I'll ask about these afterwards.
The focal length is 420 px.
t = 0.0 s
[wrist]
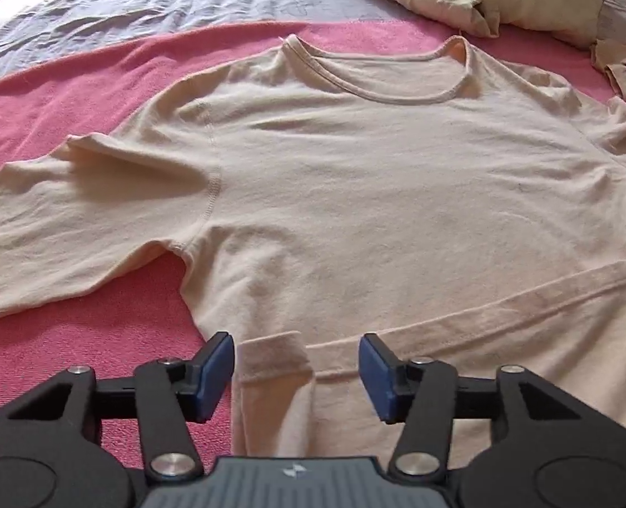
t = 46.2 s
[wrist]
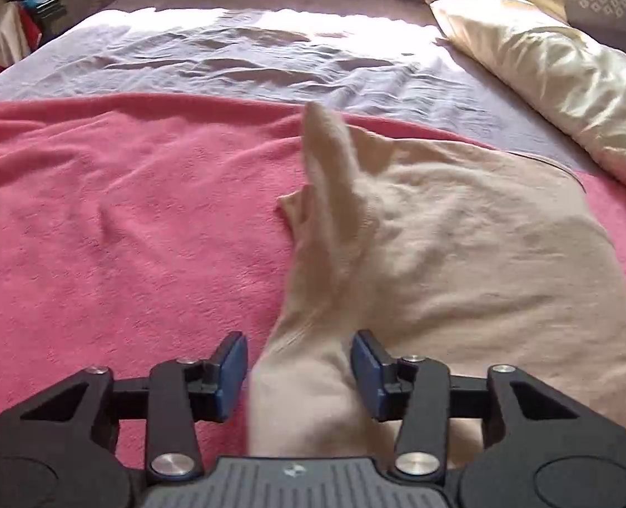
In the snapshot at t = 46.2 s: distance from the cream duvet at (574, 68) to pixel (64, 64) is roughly 60 cm
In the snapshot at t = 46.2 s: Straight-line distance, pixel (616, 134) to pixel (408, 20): 40 cm.
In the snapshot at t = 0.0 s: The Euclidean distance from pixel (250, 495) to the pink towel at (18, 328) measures 21 cm.
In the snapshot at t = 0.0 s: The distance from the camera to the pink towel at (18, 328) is 19 cm.
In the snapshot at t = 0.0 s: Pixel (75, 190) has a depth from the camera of 24 cm.
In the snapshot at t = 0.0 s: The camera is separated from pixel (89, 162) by 25 cm.
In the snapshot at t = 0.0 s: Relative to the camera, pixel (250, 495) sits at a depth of 5 cm.
